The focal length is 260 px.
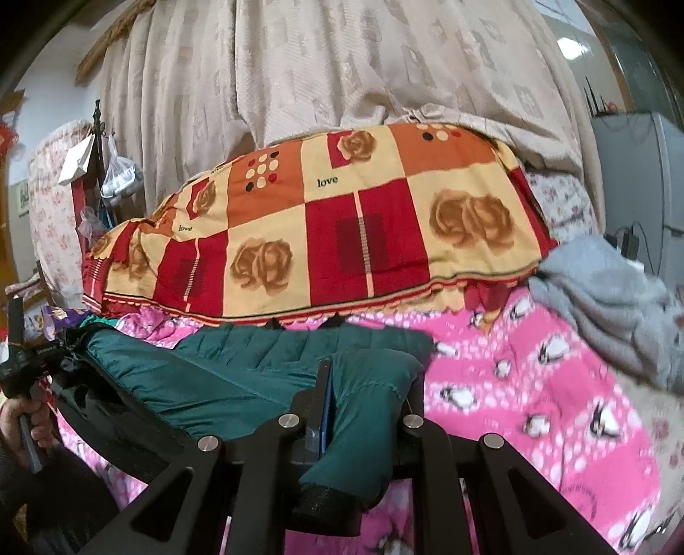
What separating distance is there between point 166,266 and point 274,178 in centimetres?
45.2

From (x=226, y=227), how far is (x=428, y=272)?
596mm

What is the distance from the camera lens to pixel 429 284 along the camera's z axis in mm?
533

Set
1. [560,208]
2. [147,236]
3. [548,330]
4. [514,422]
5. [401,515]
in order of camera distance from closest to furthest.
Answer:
[401,515] < [514,422] < [548,330] < [560,208] < [147,236]

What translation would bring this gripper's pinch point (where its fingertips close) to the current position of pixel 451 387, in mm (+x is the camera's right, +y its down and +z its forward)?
(154, 87, 220)

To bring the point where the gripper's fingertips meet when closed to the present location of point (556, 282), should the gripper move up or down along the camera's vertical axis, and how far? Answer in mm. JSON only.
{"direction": "up", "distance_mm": 72}

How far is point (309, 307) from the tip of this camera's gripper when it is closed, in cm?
48.8

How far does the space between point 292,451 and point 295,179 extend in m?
0.71

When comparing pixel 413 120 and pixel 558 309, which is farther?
pixel 413 120

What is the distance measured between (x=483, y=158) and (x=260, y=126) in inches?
29.90

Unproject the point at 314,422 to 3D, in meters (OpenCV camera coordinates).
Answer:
(-0.010, 0.038, 0.078)

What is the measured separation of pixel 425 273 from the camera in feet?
1.78

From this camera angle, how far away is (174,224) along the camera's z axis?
0.77 m

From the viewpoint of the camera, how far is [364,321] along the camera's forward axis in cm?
56.9

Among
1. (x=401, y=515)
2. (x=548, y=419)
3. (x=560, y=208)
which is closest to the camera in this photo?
(x=401, y=515)

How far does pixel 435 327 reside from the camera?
51.6cm

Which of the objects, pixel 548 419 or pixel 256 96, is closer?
pixel 548 419

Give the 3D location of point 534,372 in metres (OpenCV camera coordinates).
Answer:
(0.258, 0.095, 0.282)

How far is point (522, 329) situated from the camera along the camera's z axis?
36.2 centimetres

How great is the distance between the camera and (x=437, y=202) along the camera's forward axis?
0.55m

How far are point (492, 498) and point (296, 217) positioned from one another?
68.0 centimetres

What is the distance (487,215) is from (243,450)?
0.59 m

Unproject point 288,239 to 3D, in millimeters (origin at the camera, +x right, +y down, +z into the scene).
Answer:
(-144, -160, 647)

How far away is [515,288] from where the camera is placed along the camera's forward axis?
17.43 inches

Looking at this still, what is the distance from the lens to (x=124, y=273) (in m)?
0.63

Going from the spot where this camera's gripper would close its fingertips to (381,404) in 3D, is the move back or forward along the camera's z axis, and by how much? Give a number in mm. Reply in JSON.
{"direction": "back", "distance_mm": 47}

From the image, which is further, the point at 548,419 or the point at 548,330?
the point at 548,330
